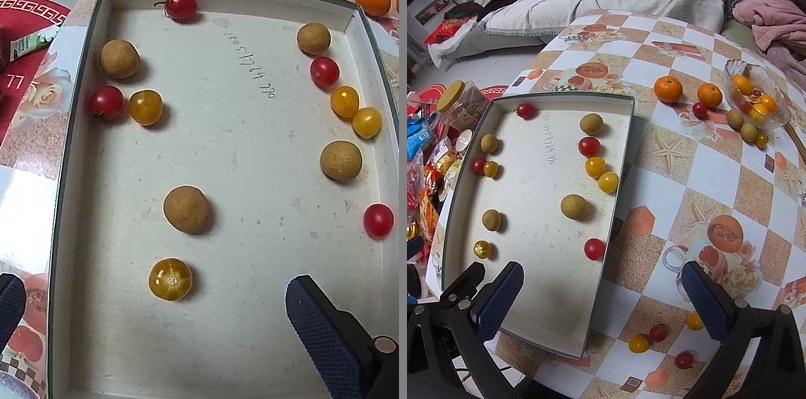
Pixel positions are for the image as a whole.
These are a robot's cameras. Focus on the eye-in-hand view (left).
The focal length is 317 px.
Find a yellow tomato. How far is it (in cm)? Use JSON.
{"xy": [169, 278], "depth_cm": 15.8}
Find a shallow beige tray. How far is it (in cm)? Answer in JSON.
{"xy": [69, 121], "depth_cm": 17.1}
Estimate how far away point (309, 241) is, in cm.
17.8
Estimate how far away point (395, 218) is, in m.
0.162
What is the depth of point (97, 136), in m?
0.202
